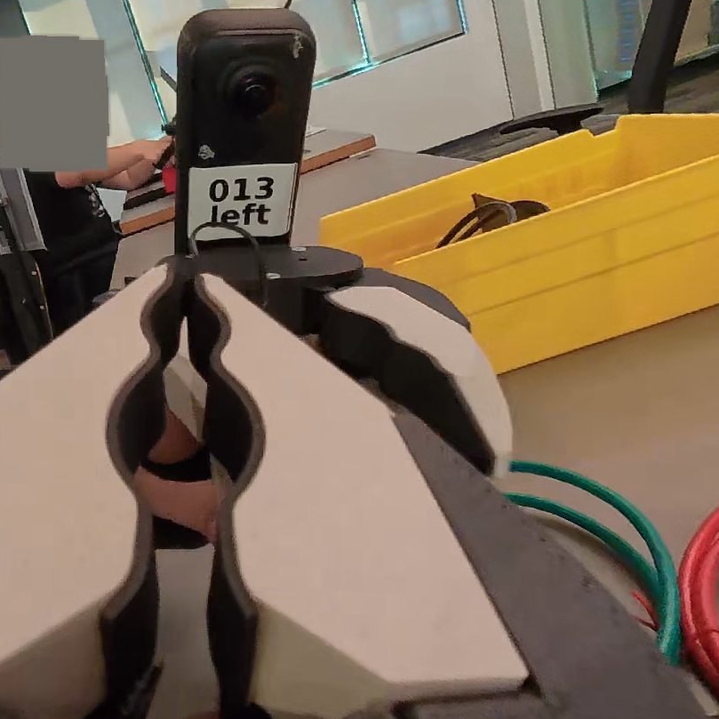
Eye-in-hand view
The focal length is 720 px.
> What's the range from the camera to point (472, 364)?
0.179 m
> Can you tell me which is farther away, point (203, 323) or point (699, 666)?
point (699, 666)
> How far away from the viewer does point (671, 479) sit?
0.387 m
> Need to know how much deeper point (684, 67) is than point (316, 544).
5.380 m
